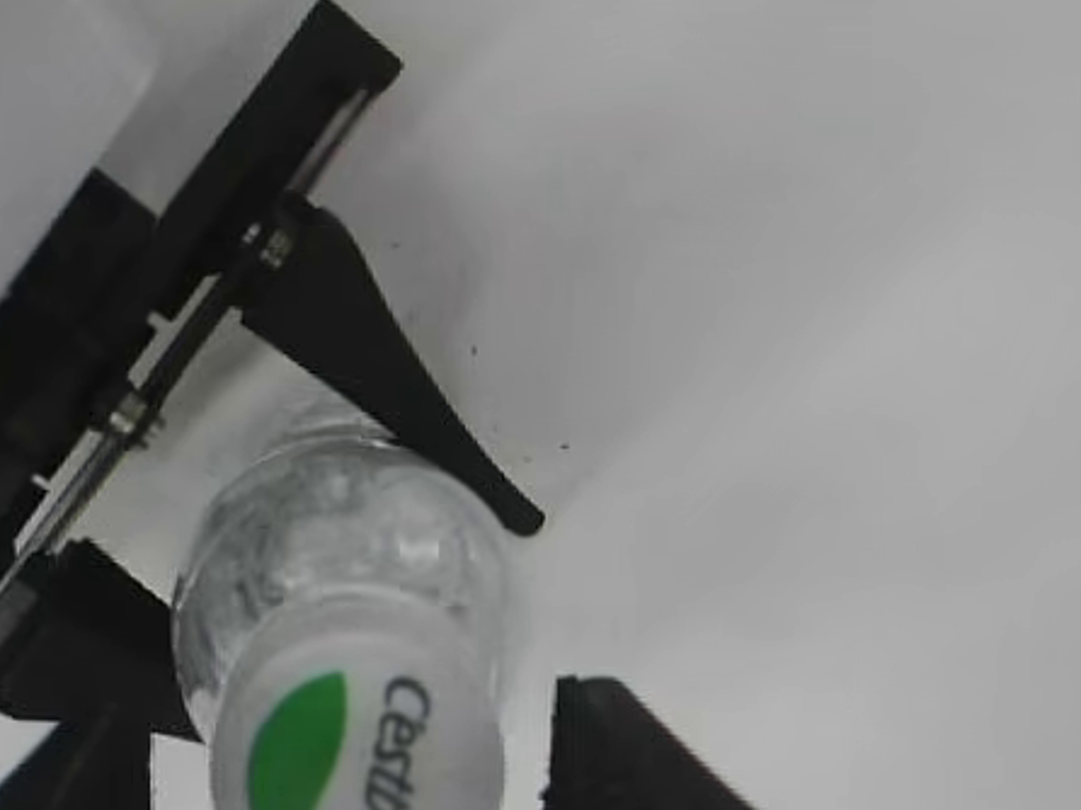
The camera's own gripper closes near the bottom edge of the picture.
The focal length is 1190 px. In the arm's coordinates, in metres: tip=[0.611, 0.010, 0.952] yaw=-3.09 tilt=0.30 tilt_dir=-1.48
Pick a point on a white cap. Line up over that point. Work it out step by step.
White cap: pixel (357, 753)
Spot straight below the gripper: (355, 772)
Gap right in the image ≈ 0.000 m
Gap up in the image ≈ 0.002 m
Image right, in the arm's axes = (cos(yaw), sin(yaw)) = (cos(-3.09), sin(-3.09)) = (-0.999, -0.052)
Image up, in the arm's axes = (-sin(yaw), cos(yaw)) = (0.052, -0.999)
Move = gap right × image right + gap up × image up = 0.000 × (-0.999, -0.052) + 0.002 × (0.052, -0.999) = (0.000, -0.002) m
New position = tip + move = (0.611, 0.010) + (0.000, -0.002) = (0.611, 0.008) m
Distance to move = √(0.000² + (-0.002)²) = 0.002 m
Lined up before moving (within 0.02 m)? 0.002 < 0.02, so yes
